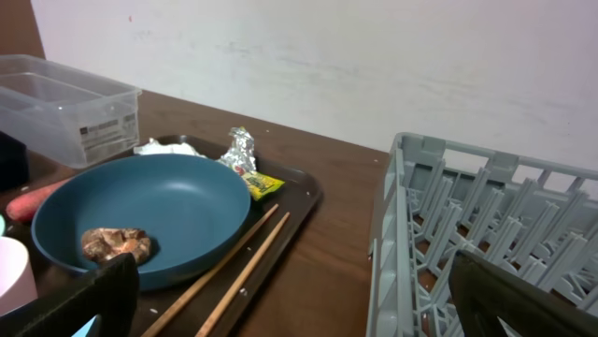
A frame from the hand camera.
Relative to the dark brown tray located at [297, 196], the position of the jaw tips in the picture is lower.
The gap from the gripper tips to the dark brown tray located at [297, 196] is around 34.4 centimetres.
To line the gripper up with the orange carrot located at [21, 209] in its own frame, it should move 29.0 centimetres left and 10.1 centimetres down.
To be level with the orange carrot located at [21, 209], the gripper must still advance 19.5 centimetres.
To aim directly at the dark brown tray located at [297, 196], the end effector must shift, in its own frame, down.
